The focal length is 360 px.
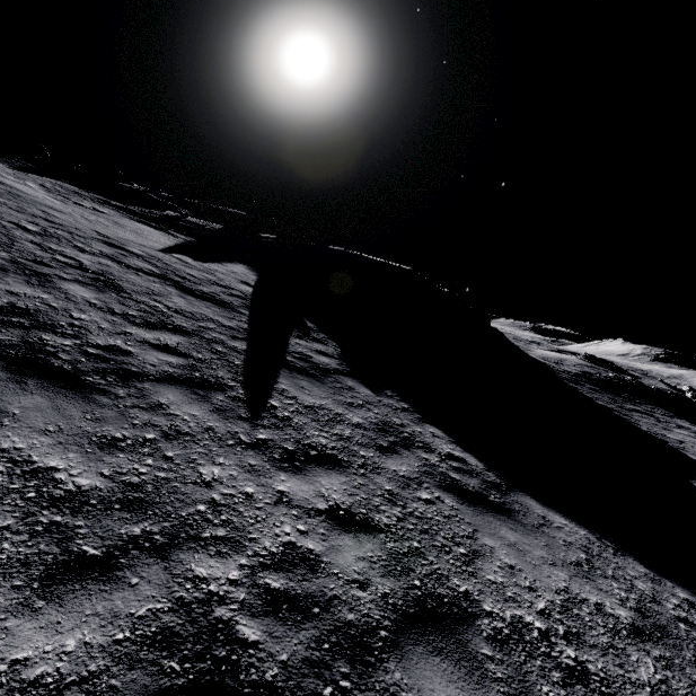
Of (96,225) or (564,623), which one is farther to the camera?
(96,225)

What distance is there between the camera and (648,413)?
28337 millimetres

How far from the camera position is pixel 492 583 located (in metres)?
3.83

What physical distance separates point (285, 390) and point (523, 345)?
47194 mm

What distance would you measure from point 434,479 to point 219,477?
3.22m

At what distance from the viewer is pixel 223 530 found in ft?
10.3

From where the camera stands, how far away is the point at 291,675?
7.65ft

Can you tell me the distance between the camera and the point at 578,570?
469 centimetres

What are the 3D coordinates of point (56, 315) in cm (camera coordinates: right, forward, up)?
(-457, 568, 51)

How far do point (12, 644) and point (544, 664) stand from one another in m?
3.86

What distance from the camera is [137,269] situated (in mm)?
10142

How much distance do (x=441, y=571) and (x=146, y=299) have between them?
7.70 meters

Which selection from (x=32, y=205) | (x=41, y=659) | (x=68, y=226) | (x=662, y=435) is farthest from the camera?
(x=662, y=435)

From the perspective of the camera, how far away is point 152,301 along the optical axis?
8.04 metres

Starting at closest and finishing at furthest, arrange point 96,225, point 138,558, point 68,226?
1. point 138,558
2. point 68,226
3. point 96,225

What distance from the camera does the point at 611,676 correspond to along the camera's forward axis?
331 centimetres

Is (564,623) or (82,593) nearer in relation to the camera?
(82,593)

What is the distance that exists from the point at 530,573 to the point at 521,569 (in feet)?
0.36

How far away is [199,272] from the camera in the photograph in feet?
42.6

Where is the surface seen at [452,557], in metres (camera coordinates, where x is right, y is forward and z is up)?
(1.15, 3.98, -2.30)

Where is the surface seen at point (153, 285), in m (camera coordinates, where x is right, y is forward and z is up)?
(-4.97, 9.23, 1.58)

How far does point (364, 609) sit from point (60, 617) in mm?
2081

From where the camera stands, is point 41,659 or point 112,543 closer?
point 41,659
